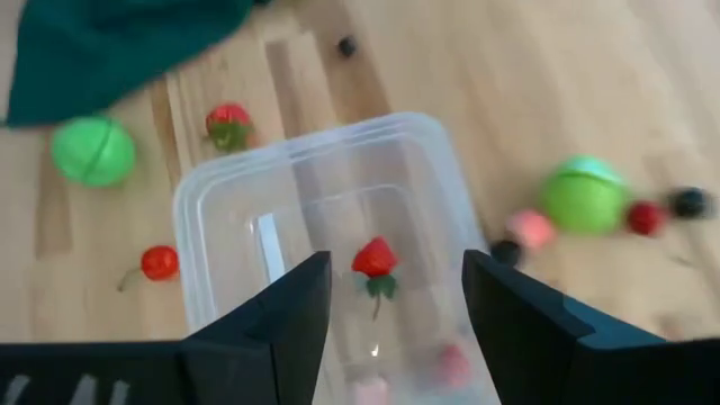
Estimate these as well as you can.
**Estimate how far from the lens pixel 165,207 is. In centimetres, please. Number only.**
28.7

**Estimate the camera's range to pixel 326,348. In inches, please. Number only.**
10.3

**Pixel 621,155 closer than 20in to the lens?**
yes

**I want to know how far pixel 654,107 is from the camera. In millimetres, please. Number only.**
294

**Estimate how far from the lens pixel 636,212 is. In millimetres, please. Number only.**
262

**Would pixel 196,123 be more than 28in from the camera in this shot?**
no

